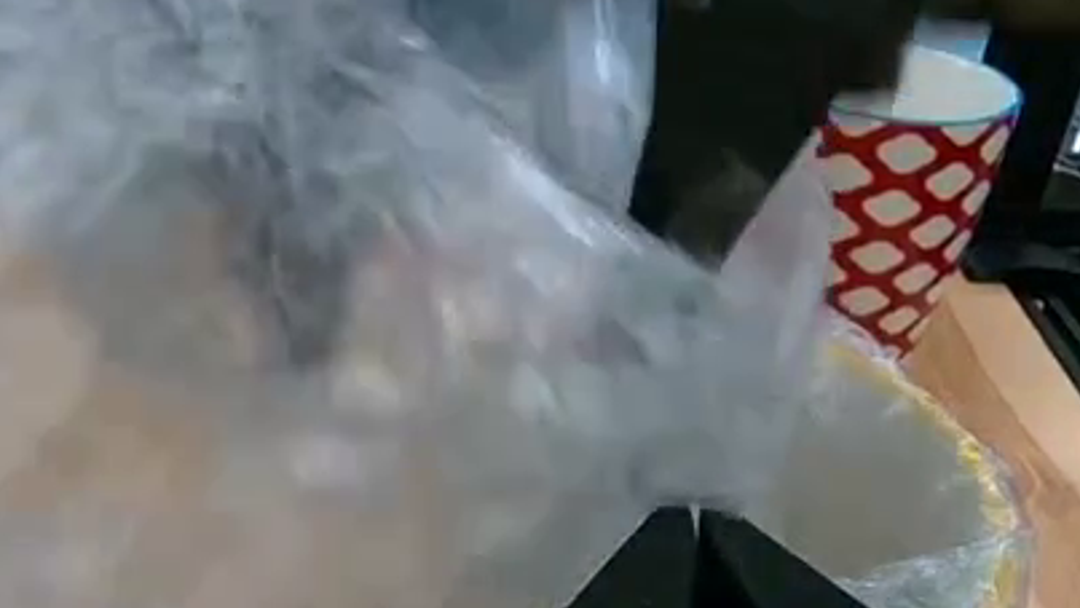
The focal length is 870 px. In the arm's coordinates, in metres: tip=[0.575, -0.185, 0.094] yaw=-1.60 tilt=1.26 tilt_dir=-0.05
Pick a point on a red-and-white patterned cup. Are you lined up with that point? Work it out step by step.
Red-and-white patterned cup: at (915, 140)
Where the gripper would land if it went straight down: below the image
Error right in the image ≈ 0.076 m
Error up in the image ≈ 0.169 m
Image right, in the arm's axes = (cos(yaw), sin(yaw)) = (cos(-1.60), sin(-1.60)) = (-0.029, -1.000)
Image up, in the arm's axes = (-sin(yaw), cos(yaw)) = (1.000, -0.029)
Move = error right * image right + error up * image up = 0.076 * (-0.029, -1.000) + 0.169 * (1.000, -0.029) = (0.167, -0.081) m
New position = tip + move = (0.575, -0.185) + (0.167, -0.081) = (0.742, -0.266) m
Length of the move = sqrt(0.167^2 + (-0.081)^2) = 0.186 m
Lined up (within 0.02 m)? 0.186 >= 0.02, so no
